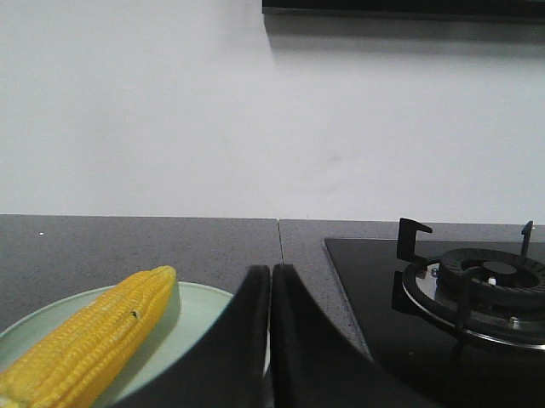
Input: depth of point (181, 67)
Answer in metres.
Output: It's roughly 0.618 m from the lens.
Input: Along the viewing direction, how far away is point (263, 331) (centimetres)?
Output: I'd say 8.6 cm.
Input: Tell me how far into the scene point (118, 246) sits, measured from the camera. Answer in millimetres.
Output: 545 mm.
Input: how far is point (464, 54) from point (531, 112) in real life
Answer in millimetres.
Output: 140 mm
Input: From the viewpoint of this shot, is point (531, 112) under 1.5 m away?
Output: yes
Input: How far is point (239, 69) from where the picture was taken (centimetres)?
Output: Roughly 62.1 cm from the viewpoint.
